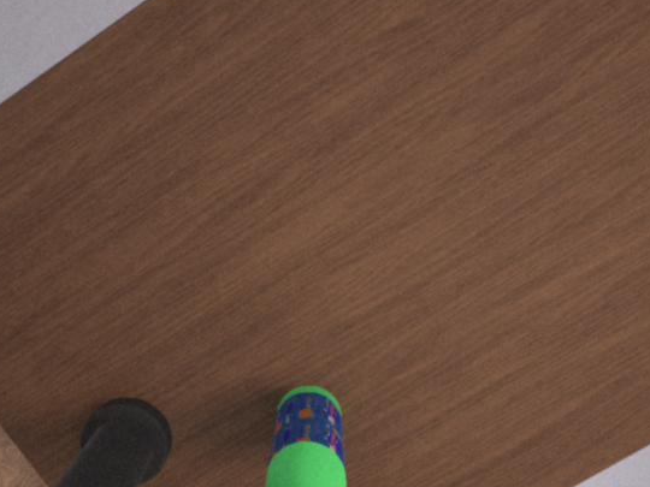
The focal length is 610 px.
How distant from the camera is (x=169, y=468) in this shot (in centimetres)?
64.1

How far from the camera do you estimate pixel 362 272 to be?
1.983 feet

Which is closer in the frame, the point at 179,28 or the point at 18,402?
the point at 179,28

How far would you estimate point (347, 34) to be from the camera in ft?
1.85

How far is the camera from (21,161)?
0.58 meters

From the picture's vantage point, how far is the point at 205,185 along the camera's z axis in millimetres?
588

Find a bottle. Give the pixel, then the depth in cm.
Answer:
(306, 453), 49.3 cm

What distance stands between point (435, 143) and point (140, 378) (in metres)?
0.38

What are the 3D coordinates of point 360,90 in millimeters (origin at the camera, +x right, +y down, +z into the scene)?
(33, -143, 573)

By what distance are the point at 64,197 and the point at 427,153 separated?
35.4 cm

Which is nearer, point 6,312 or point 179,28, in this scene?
point 179,28

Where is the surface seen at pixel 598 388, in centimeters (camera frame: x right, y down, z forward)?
(27.7, 14.7, 62.7)

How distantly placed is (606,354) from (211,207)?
1.375ft

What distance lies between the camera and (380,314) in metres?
0.61

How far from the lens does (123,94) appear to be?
0.57 meters

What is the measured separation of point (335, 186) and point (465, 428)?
283 millimetres

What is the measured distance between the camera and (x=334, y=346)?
618 millimetres

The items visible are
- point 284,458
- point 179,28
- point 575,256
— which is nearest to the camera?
point 284,458
